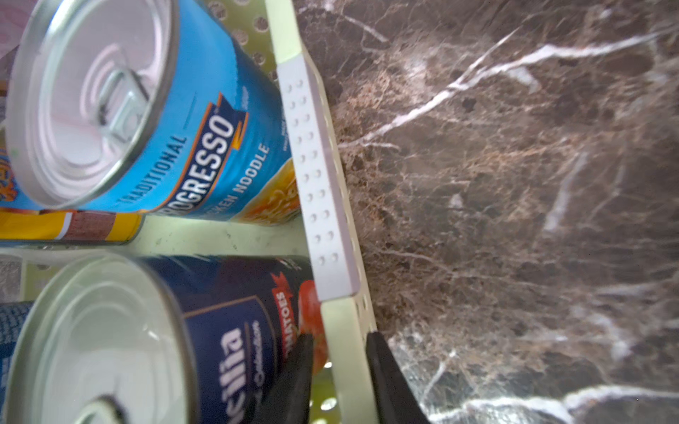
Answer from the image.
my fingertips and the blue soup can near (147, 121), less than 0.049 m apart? nope
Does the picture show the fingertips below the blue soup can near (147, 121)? yep
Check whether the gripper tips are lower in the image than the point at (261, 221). yep
